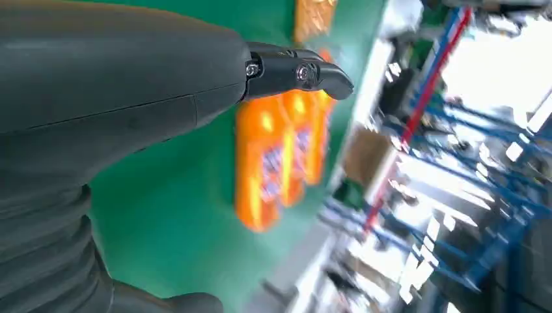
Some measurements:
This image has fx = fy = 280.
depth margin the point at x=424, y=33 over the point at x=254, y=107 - 146 centimeters.
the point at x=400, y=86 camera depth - 107 centimeters.
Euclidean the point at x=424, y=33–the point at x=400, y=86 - 107 centimeters.
